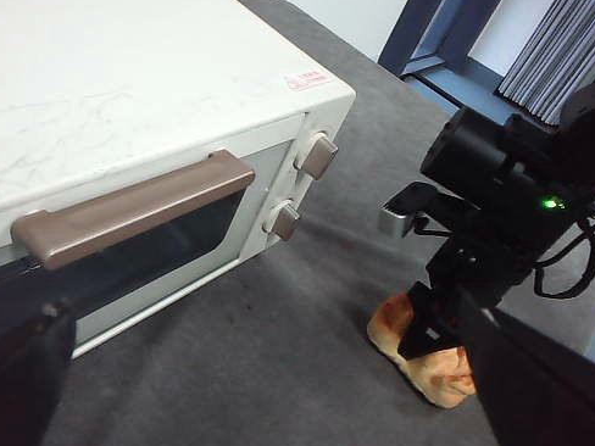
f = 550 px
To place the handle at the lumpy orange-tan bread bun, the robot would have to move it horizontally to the right in the image.
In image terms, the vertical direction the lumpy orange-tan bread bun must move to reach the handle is up.
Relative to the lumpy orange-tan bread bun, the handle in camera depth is closer.
